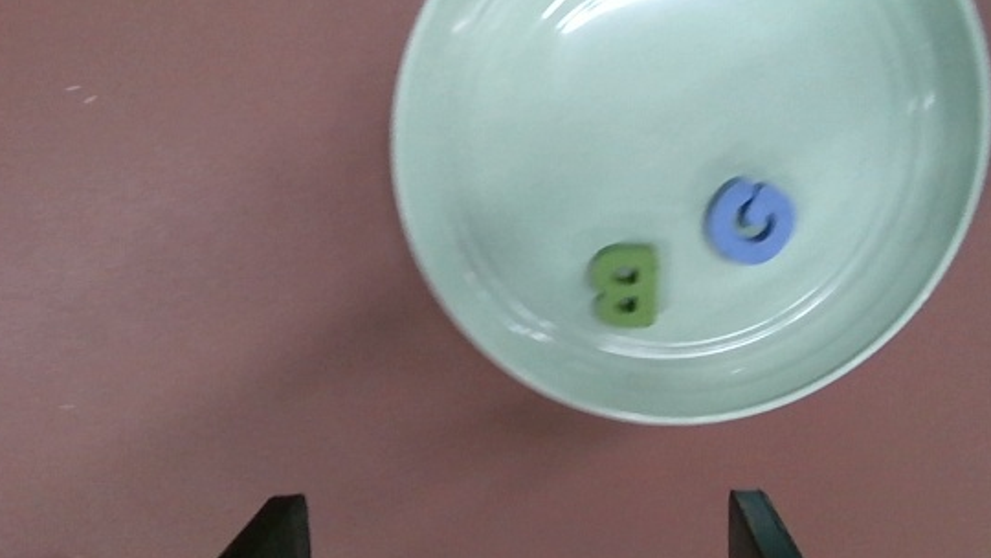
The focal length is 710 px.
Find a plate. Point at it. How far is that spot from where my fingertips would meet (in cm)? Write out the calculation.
Where the fingertips would meet: pixel (518, 503), depth ≈ 16.4 cm
Plate: pixel (698, 11), depth ≈ 24.3 cm
Ahead = object depth − fingertip depth = 24.3 − 16.4 = 7.9 cm
Right of the fingertips ≈ 5.6 cm
Down from the fingertips ≈ -14.0 cm
Total distance = √(ahead² + right² + down²) = √(7.9² + 5.6² + (-14.0)²) = 17.0 cm
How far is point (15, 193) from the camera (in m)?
0.265
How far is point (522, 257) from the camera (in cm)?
26.5
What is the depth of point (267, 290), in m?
0.277
